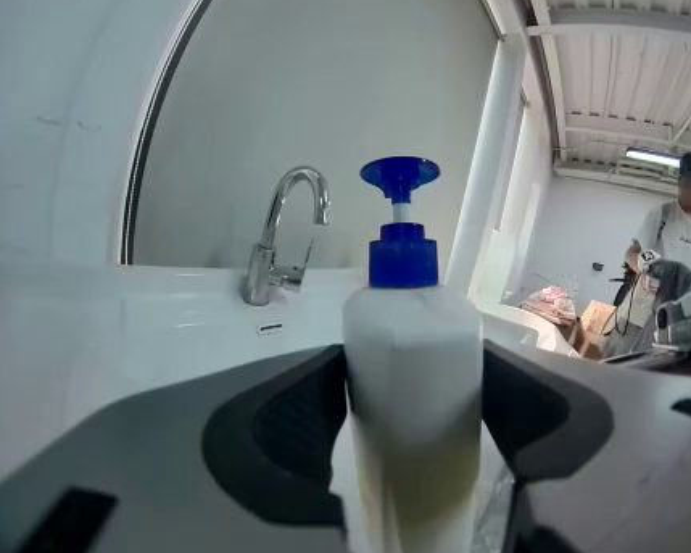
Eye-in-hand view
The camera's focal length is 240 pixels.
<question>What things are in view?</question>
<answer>A white bottle with a blue pump held by a gripper, a chrome faucet, a white sink, a mirror-like panel, a ceiling light, and a person at the right.</answer>
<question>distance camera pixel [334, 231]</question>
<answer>0.789 m</answer>
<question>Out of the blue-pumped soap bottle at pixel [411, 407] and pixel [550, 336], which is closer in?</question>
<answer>the blue-pumped soap bottle at pixel [411, 407]</answer>
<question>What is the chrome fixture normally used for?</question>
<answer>Running water</answer>
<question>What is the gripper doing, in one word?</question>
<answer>Grasping</answer>
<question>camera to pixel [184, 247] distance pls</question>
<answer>0.534 m</answer>
